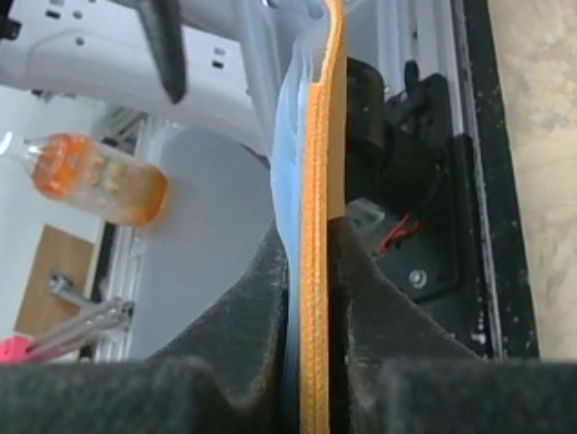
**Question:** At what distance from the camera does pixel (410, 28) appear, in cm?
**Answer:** 67.5 cm

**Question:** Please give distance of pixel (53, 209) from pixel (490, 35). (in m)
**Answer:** 2.661 m

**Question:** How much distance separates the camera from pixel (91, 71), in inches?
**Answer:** 17.4 in

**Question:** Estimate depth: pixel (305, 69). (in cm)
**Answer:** 11.3 cm

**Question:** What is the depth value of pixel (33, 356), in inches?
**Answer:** 41.1 in

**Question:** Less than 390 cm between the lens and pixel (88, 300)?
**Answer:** yes

